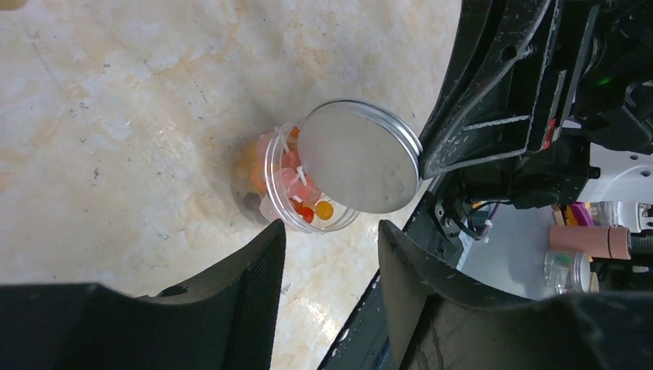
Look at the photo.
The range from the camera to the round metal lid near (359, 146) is 19.3 cm.
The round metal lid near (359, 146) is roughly 7.7 cm across.
